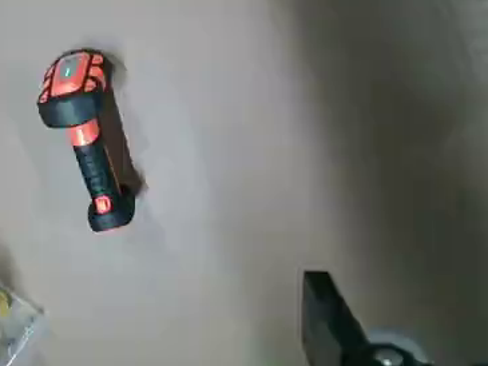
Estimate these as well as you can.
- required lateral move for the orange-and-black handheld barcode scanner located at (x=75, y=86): left
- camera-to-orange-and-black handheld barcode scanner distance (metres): 0.527
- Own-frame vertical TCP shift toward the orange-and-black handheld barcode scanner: up
